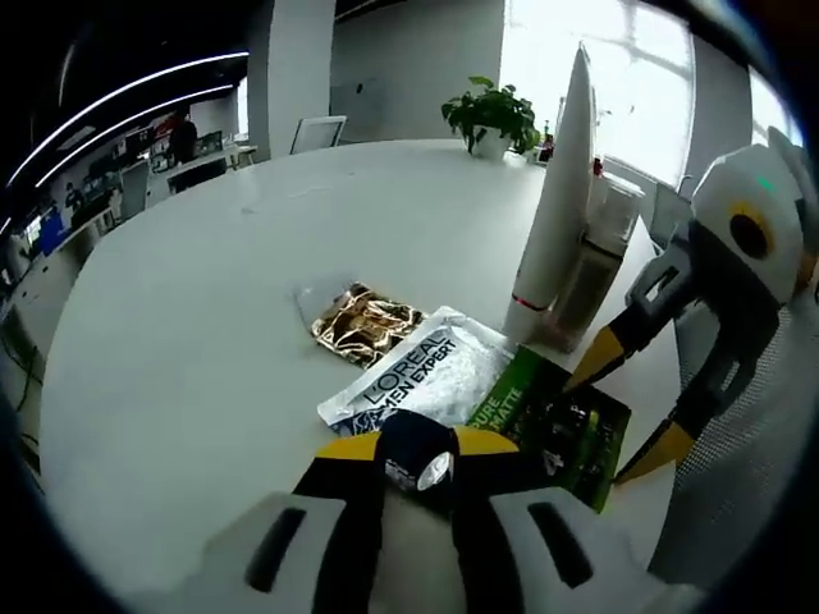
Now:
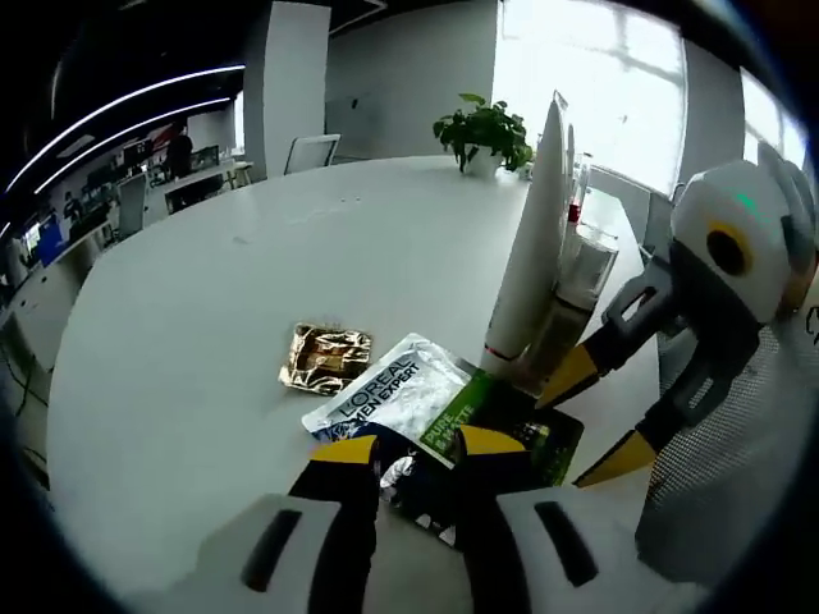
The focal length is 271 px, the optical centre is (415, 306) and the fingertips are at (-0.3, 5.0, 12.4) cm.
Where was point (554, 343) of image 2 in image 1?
[584, 290]
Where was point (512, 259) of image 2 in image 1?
[540, 210]
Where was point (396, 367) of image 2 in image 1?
[429, 345]
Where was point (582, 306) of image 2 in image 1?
[611, 250]
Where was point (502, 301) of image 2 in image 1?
[530, 252]
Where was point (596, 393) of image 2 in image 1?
[628, 371]
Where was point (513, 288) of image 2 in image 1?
[542, 237]
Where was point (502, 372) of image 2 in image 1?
[531, 331]
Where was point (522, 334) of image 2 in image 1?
[552, 282]
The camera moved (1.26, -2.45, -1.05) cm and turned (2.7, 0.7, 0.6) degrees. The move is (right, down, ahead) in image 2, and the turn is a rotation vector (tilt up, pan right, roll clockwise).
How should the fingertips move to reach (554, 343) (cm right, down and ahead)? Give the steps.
Same point in image 1: (584, 290)
Lens distortion: too large to triangulate
Depth by eye ≈ 15.3 cm
Right of the camera ≈ 8.8 cm
Down from the camera ≈ 2.3 cm
From the fingertips = (right, down, depth) - fingertips = (8.8, 2.3, 15.3) - (-0.3, 5.0, 12.4) = (9.1, -2.7, 2.9) cm
Is that point where the fingertips would close? no
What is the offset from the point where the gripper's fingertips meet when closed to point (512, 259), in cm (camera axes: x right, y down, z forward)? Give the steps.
Same point in image 1: (540, 210)
Lens distortion: too large to triangulate
Depth by eye ≈ 13.6 cm
Right of the camera ≈ 5.2 cm
Down from the camera ≈ -2.5 cm
From the fingertips = (right, down, depth) - fingertips = (5.2, -2.5, 13.6) - (-0.3, 5.0, 12.4) = (5.5, -7.5, 1.2) cm
Is that point where the fingertips would close? no
